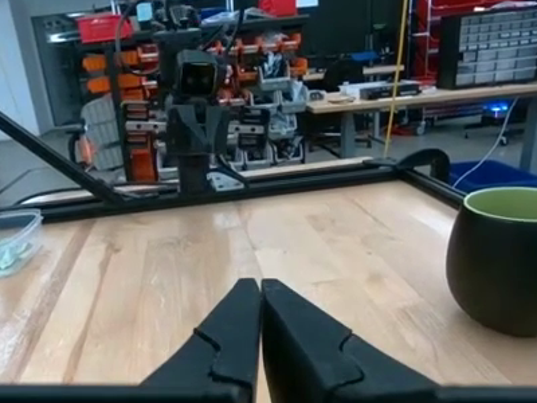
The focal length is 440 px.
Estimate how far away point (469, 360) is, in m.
0.339
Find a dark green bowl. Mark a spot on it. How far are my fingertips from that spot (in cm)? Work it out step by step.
Where the fingertips would meet: at (252, 294), depth ≈ 10.9 cm
Dark green bowl: at (524, 257), depth ≈ 31.9 cm
Ahead = object depth - fingertip depth = 31.9 - 10.9 = 21.0 cm
Right of the fingertips ≈ 22.2 cm
Down from the fingertips ≈ 0.9 cm
Total distance = sqrt(ahead^2 + right^2 + down^2) = sqrt(21.0^2 + 22.2^2 + 0.9^2) = 30.6 cm
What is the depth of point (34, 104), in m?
4.700
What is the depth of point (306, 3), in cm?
341.6
